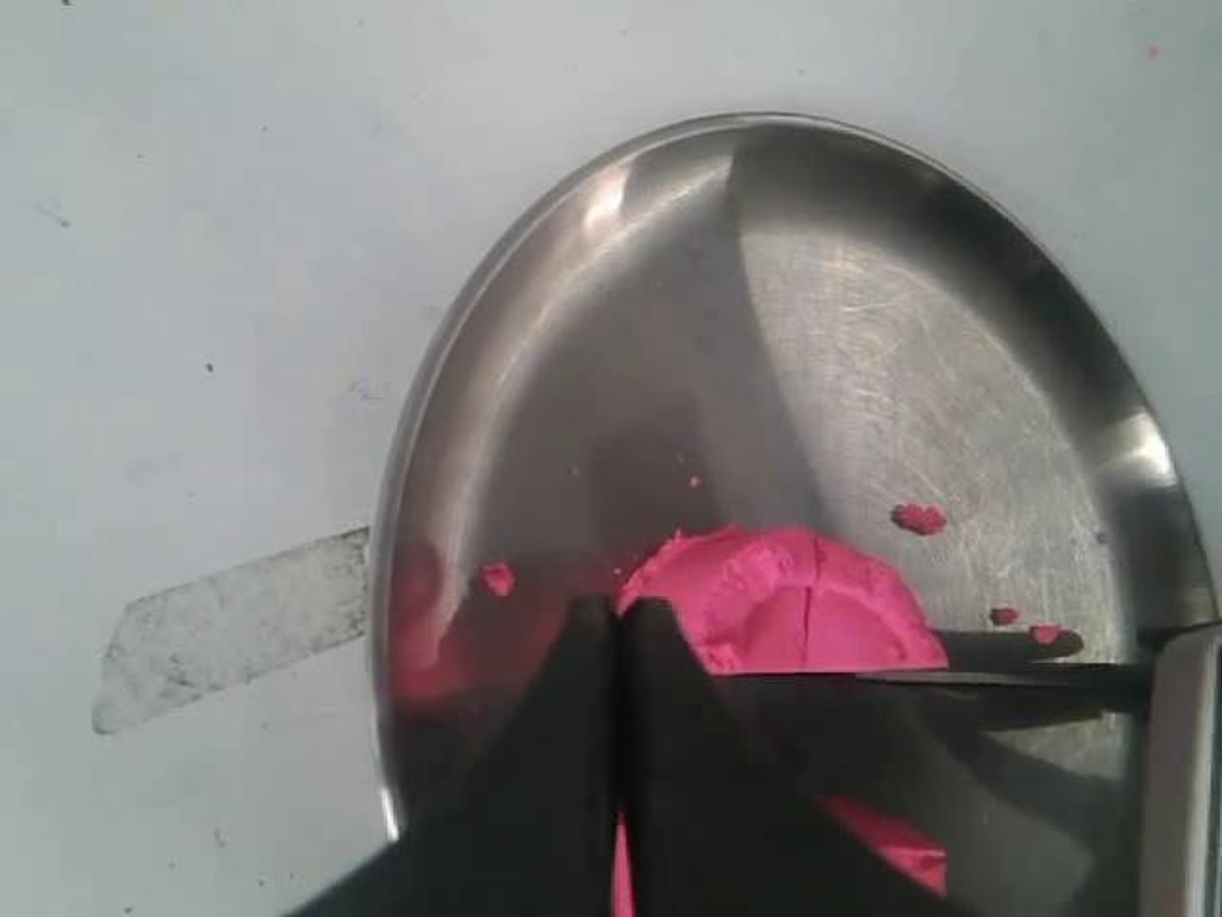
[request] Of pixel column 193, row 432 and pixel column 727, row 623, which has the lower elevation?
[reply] Pixel column 193, row 432.
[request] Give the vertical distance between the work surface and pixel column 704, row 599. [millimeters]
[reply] ~31 millimeters.
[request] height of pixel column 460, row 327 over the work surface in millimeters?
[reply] ~15 millimeters.
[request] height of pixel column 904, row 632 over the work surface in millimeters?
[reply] ~32 millimeters.
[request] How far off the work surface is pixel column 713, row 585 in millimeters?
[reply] ~32 millimeters.
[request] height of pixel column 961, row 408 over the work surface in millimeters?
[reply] ~0 millimeters.
